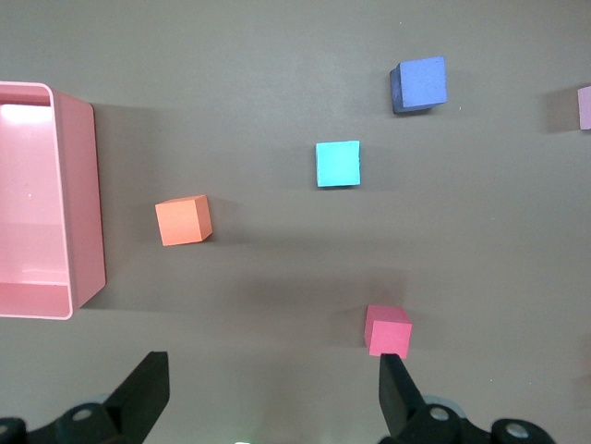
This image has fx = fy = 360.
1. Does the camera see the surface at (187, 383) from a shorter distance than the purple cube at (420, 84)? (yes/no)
no
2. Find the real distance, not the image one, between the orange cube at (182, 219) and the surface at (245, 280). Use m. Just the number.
0.150
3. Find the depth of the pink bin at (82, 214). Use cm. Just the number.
52.4
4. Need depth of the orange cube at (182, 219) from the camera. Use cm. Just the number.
51.8
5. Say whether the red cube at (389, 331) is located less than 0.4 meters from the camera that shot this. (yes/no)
no
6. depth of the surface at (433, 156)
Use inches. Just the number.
21.5
